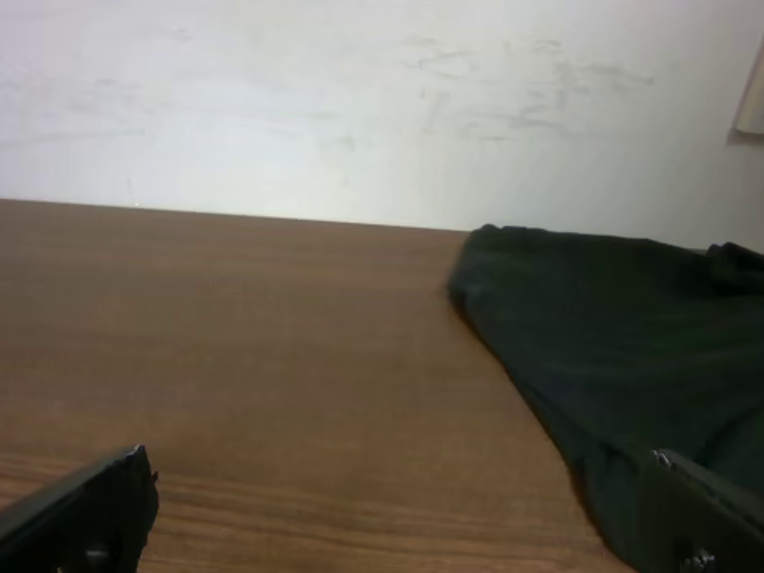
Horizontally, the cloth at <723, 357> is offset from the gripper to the right.
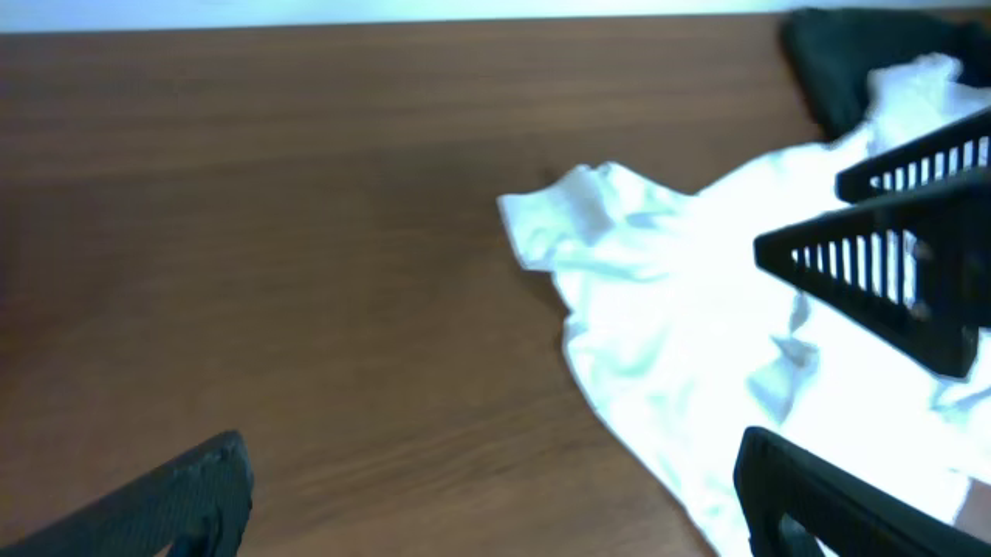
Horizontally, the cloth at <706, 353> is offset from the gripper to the right.
